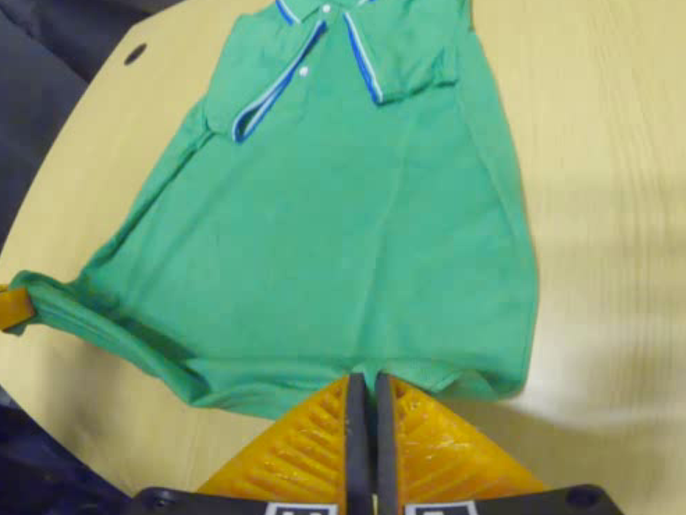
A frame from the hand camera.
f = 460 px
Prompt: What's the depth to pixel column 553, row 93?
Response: about 9.5 inches

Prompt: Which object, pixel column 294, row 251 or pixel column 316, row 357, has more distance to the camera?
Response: pixel column 294, row 251

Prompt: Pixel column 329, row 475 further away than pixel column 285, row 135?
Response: no

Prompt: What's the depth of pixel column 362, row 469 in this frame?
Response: about 3.7 inches

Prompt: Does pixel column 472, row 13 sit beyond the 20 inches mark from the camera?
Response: no

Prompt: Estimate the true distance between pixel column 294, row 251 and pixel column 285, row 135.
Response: about 4.7 inches

